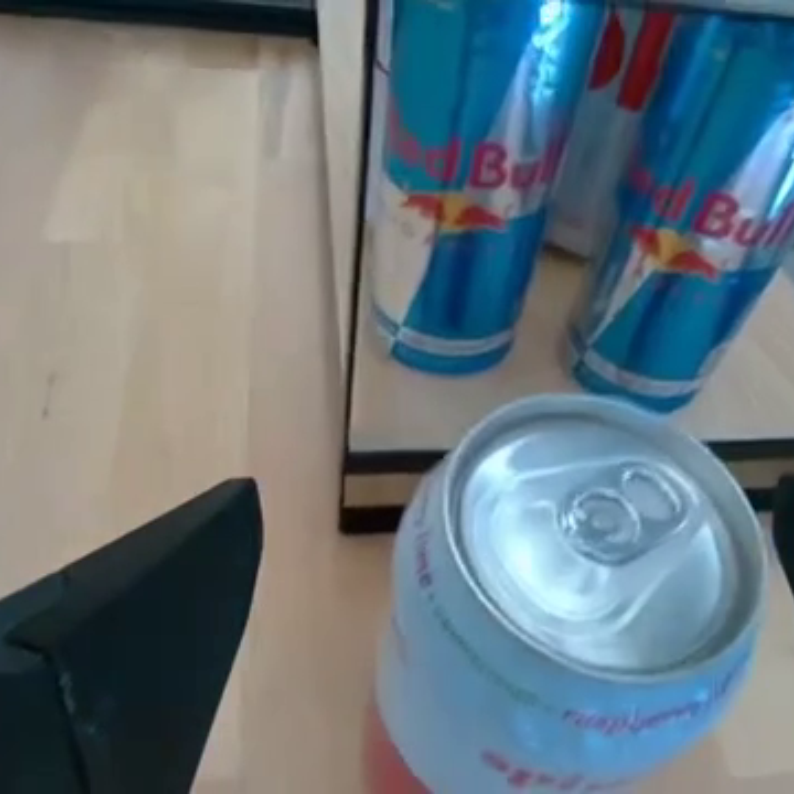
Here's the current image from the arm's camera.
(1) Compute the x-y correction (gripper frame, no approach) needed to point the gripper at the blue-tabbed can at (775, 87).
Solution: The gripper should go 6.1 cm to the right and 6.3 cm up.
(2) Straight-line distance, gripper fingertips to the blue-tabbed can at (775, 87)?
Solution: I'd put it at 11.4 cm.
